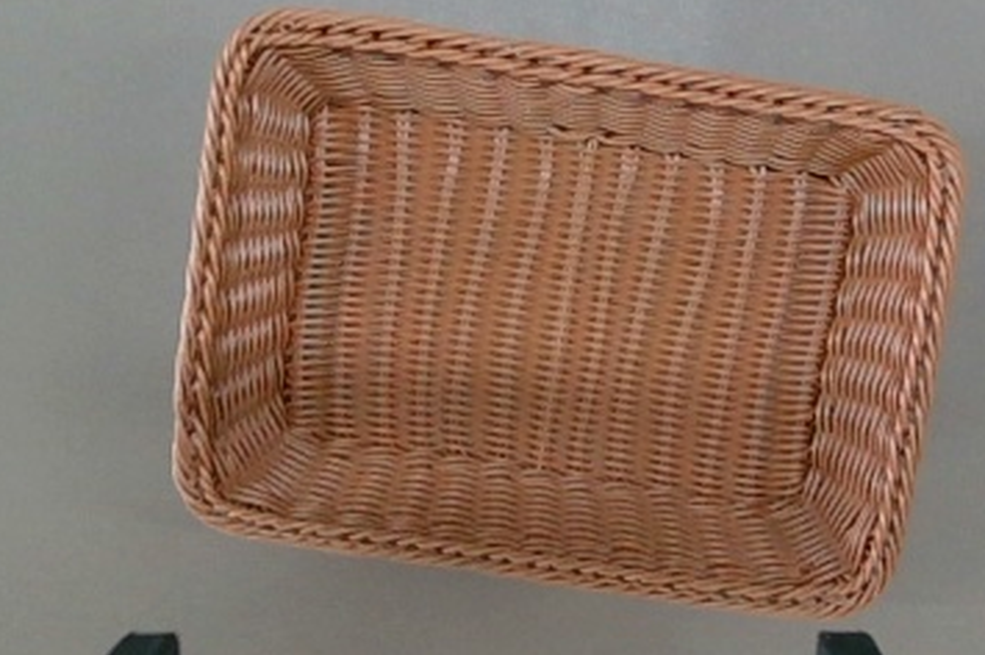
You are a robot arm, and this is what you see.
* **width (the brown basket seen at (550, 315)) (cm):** 34
